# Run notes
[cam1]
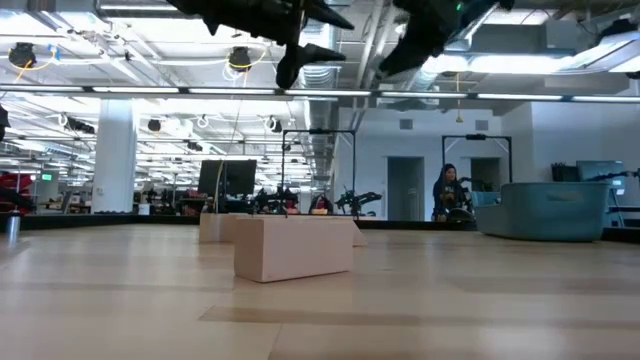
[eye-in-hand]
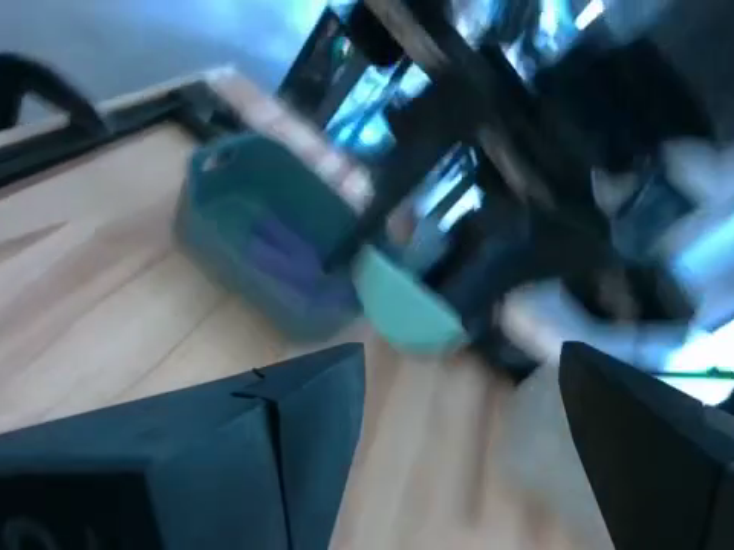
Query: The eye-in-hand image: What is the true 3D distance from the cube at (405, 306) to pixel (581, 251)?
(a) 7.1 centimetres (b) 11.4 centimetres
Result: a
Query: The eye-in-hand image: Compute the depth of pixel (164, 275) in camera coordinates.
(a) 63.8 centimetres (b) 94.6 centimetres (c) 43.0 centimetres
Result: c
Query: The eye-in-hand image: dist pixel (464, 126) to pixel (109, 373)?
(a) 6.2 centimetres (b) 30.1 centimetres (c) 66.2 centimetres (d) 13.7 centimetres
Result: b
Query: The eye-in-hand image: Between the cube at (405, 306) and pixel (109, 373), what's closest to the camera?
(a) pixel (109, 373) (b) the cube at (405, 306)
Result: b
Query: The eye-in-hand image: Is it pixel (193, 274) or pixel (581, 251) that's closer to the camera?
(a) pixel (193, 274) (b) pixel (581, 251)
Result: b
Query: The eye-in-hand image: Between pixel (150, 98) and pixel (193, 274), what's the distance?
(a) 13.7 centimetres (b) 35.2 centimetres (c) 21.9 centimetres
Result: c
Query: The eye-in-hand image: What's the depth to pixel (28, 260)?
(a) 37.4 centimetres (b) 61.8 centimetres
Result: a
